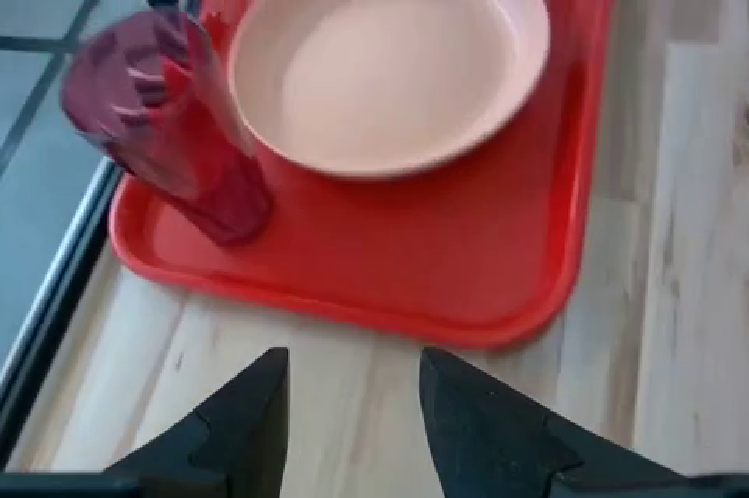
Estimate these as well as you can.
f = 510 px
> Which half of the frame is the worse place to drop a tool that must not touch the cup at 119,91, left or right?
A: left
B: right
A
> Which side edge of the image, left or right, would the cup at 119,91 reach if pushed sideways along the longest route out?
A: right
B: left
A
